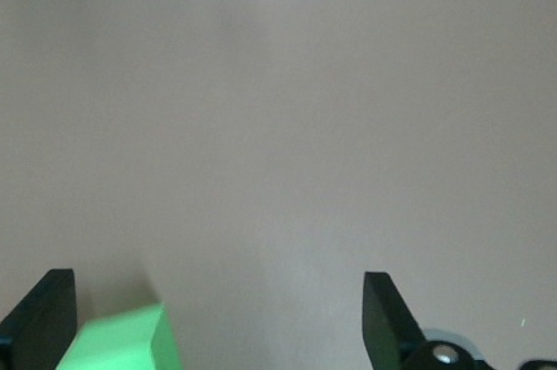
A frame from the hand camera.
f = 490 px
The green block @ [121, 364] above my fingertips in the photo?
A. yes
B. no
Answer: B.
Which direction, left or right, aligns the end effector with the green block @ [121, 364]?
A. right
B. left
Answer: B.
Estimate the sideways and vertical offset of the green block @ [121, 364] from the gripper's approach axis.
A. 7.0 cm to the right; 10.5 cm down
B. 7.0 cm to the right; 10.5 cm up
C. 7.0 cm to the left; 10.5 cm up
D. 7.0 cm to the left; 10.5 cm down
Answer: D.
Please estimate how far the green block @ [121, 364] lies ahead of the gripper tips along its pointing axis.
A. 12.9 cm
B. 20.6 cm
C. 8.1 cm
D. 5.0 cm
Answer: A.
